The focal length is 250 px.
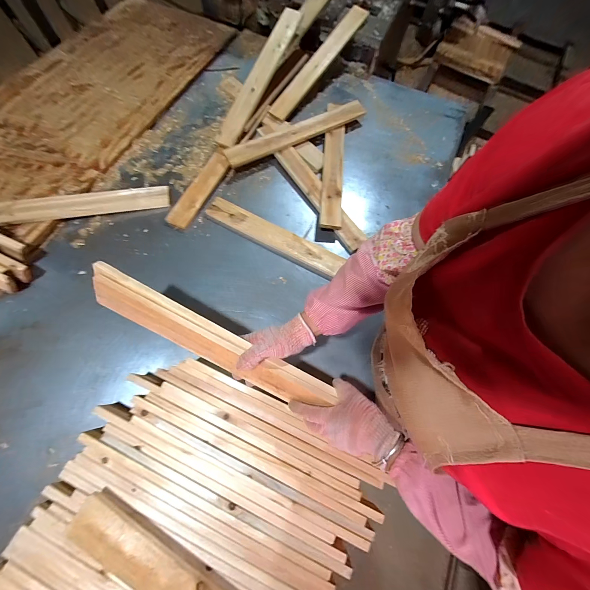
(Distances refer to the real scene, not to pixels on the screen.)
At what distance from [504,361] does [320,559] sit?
477 millimetres

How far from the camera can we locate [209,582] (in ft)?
1.28

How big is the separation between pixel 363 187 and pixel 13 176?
0.97 m

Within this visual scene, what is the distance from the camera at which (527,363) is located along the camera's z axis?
0.589 feet

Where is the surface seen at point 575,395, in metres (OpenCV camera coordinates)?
(0.170, 0.061, 0.155)

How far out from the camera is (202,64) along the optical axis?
2.986 ft

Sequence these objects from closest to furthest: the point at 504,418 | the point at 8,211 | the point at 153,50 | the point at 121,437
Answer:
the point at 504,418
the point at 121,437
the point at 8,211
the point at 153,50

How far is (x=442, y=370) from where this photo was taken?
0.702 ft

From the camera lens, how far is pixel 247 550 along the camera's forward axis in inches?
16.86

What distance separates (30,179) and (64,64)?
0.51 meters

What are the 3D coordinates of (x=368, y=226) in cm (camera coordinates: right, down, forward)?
(20.8, -19.6, 72.3)

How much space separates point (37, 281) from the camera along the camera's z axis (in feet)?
2.00

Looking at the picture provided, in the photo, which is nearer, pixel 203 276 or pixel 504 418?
pixel 504 418

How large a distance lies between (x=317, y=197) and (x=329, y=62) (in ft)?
1.50

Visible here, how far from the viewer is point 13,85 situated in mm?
840

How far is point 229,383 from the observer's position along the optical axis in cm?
52.1

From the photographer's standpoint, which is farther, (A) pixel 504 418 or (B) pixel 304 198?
(B) pixel 304 198

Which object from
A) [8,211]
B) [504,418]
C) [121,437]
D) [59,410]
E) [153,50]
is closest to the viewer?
[504,418]

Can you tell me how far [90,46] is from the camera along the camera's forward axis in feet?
3.02

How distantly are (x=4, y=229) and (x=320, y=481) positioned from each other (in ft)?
3.03

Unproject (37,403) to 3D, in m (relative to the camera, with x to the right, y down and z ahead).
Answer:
(-0.531, 0.223, 0.525)

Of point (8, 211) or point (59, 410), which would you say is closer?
point (59, 410)

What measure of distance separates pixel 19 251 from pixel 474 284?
85.7 cm
